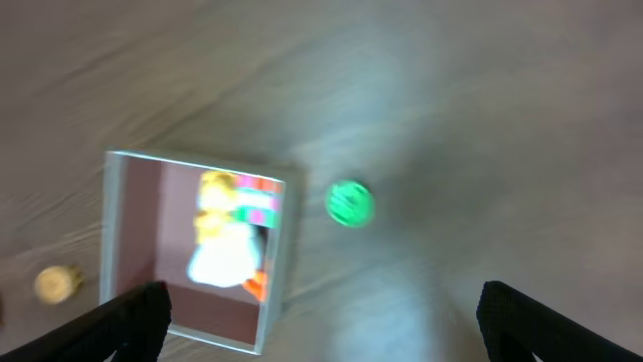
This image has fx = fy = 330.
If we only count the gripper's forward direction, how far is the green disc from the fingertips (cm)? 26.0cm
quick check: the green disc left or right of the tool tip right
